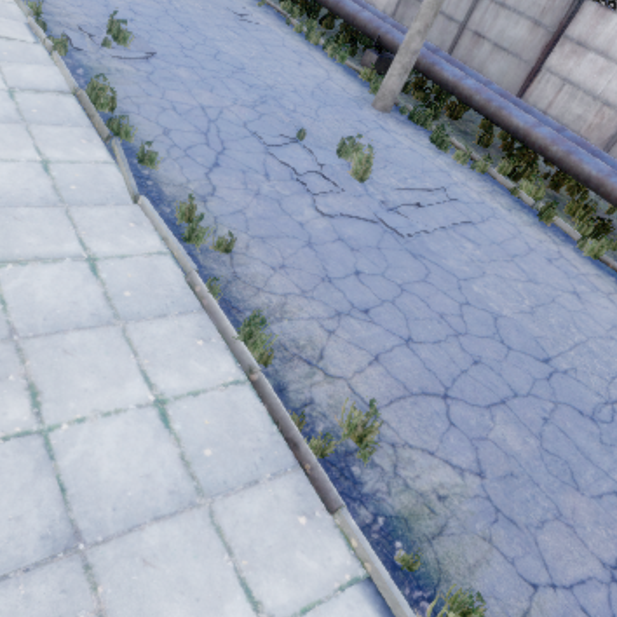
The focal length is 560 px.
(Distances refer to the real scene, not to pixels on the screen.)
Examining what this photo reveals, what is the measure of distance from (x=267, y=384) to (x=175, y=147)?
4822 mm

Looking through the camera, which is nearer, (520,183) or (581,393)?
(581,393)

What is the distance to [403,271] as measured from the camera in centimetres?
843

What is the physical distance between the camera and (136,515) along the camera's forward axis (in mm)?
4196

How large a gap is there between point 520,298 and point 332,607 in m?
6.27

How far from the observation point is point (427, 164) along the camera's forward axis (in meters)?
12.2

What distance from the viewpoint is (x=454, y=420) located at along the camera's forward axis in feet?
21.1

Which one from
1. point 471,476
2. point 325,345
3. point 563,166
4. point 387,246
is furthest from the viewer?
point 563,166

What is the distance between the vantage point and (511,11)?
52.4ft

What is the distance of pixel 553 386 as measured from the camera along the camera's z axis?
7727mm

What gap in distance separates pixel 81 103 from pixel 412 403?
6.70m

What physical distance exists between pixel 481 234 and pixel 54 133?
7.49 meters

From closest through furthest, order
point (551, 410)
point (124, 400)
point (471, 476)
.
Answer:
1. point (124, 400)
2. point (471, 476)
3. point (551, 410)

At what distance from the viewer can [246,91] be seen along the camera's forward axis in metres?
11.5

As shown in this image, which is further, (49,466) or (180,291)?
(180,291)

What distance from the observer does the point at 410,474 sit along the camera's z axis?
18.4 ft

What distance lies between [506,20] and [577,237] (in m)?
7.96

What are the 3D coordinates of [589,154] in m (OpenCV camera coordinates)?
(6.01, -3.40, 12.59)

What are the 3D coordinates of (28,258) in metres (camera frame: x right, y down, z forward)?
(-2.95, -0.53, 5.55)

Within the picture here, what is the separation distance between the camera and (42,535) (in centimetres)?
376

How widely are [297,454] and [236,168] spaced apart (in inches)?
206

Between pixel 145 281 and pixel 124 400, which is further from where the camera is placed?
pixel 145 281

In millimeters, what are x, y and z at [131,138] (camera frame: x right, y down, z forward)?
(-2712, -2604, 8087)
